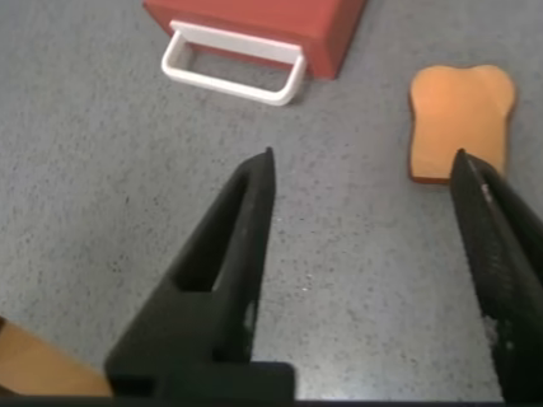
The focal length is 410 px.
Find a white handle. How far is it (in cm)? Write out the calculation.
Pixel: (225, 40)
Endpoints: (227, 93), (240, 33)
Size in the image = √((240 − 227)² + (93 − 33)²) = 61 px
Physical size ≈ 5.9 cm
Distance from the camera = focal length × physical size / size in the image = 410 × 5.9 / 61 = 39.7 cm
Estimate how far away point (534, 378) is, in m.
0.081
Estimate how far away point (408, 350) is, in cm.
34.9
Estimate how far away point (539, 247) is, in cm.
9.3
